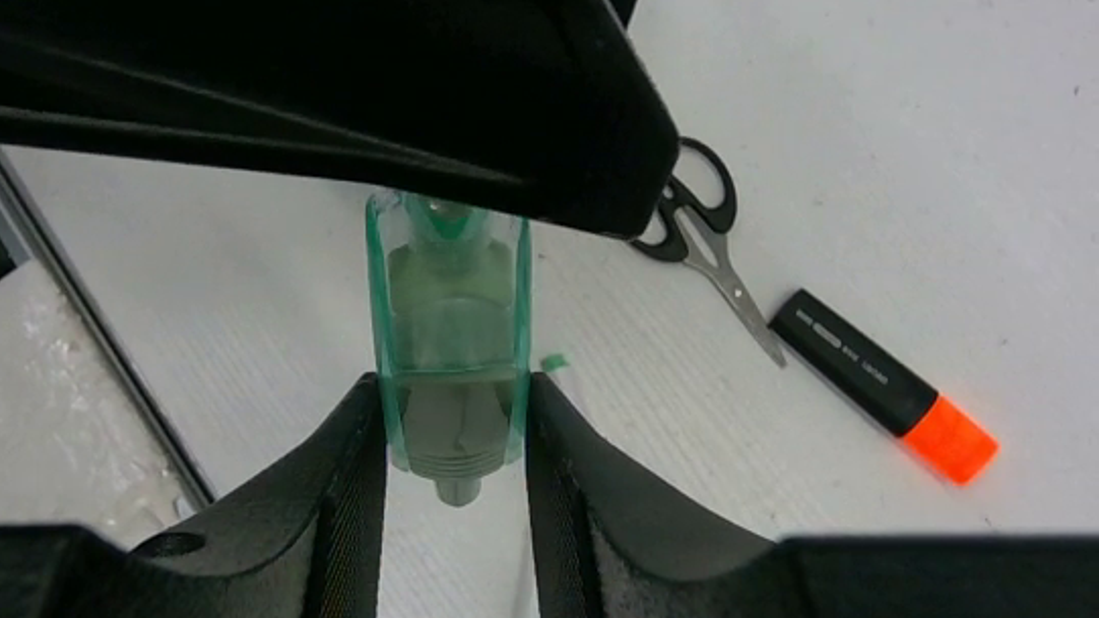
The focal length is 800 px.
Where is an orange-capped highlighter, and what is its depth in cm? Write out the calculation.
Location: (907, 407)
Opposite edges: (782, 307), (981, 467)
Apparent size = sqrt((981 - 782)**2 + (467 - 307)**2) = 255 px
Actual size ~ 10.5 cm
Distance from the camera = focal length * actual size / apparent size = 800 * 10.5 / 255 = 32.9 cm
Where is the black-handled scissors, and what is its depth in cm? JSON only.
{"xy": [714, 220], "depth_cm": 37.4}
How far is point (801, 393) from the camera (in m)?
0.361
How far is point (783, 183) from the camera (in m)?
0.379
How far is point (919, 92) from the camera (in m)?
0.384
